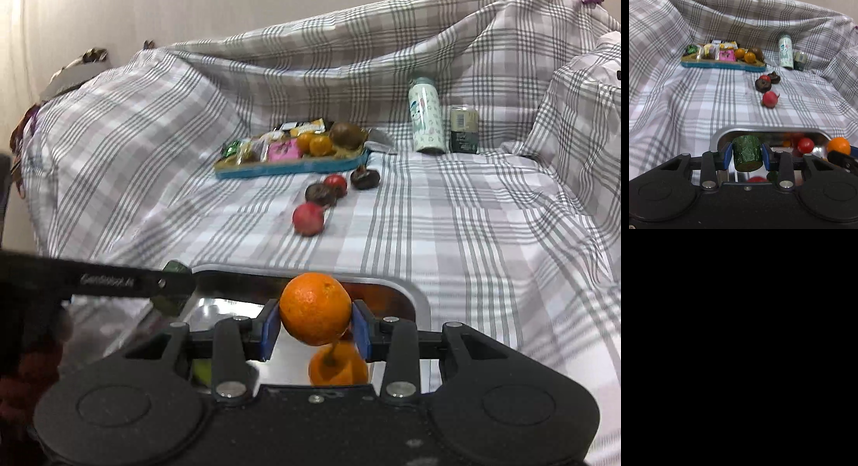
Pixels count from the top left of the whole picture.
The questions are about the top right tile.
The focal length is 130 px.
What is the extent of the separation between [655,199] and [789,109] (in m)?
0.321

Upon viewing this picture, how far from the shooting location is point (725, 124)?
0.794 ft

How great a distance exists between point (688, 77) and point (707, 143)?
0.214m

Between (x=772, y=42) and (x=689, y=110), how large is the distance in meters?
0.540

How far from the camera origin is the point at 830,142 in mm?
168

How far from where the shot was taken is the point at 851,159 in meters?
0.116

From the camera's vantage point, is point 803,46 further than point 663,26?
Yes

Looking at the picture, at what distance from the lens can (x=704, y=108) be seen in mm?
264

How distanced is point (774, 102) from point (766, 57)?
0.342 metres

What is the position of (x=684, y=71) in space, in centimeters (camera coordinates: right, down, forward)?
(-17.9, -12.9, 35.4)

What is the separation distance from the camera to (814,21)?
0.440m

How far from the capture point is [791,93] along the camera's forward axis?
37.9cm

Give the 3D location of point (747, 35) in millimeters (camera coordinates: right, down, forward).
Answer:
(13, -379, 549)

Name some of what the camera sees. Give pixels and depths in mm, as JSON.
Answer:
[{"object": "patterned bottle", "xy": [785, 51], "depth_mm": 518}, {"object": "teal snack tray", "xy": [722, 64], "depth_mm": 405}, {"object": "small red tomato", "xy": [805, 145], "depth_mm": 229}, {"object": "green cucumber chunk", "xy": [747, 152], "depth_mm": 133}, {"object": "red radish", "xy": [770, 99], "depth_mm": 289}, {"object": "small can", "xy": [800, 61], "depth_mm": 538}]

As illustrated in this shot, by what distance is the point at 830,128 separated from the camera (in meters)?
0.291

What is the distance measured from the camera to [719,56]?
411mm

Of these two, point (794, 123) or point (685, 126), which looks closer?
point (685, 126)

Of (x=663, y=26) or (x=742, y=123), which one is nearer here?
(x=742, y=123)
